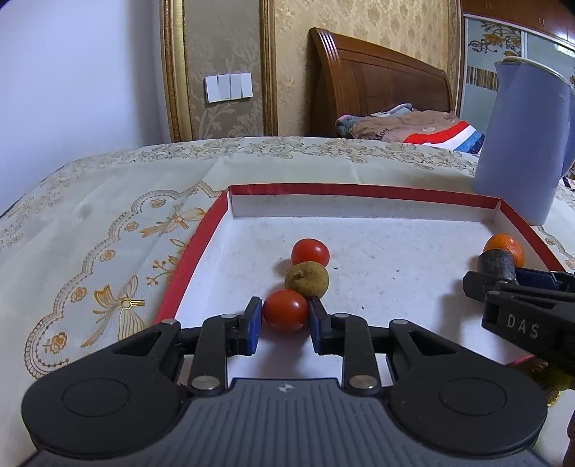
distance from camera to the point at [198, 429] (inches)? Format: JSON
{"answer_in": 1.7}
distance from camera to the tomato seen at [284, 311] (inches)? Format: JSON
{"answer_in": 5.6}
distance from camera to the red tray seen at [194, 248] (inches)? Format: JSON
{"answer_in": 7.3}
distance from camera to the point at [357, 135] (inches)? Format: JSON
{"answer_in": 37.8}
